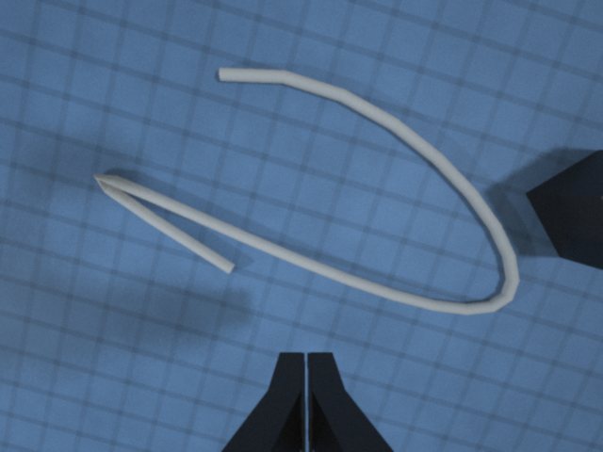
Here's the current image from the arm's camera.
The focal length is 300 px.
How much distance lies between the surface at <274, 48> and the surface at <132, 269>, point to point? ~13.9 cm.
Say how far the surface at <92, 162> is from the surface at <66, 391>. ~13.6 cm.
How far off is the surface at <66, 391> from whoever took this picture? ~17.8 cm.
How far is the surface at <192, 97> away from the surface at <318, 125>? ~6.6 cm.
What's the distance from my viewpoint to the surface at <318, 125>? ~15.4 cm.
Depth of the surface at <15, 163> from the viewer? ~15.9 cm.
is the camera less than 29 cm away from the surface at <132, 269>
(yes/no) Yes.
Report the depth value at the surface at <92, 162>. ~15.8 cm.
